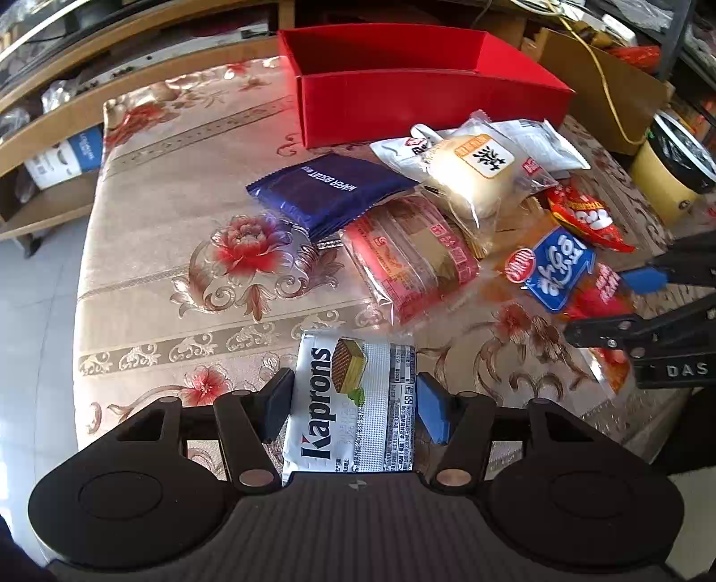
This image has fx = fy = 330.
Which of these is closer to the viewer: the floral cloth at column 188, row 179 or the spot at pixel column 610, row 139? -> The floral cloth at column 188, row 179
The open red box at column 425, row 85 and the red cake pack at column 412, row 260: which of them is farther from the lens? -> The open red box
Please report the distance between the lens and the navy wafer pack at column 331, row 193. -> Around 188 millimeters
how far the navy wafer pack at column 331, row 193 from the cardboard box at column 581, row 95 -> Around 602 millimeters
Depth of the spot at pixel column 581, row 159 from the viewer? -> Around 221 millimeters
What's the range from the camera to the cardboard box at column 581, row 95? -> Around 435 millimeters
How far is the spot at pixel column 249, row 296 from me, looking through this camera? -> Around 184 millimeters
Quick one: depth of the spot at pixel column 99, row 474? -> Around 48 millimeters
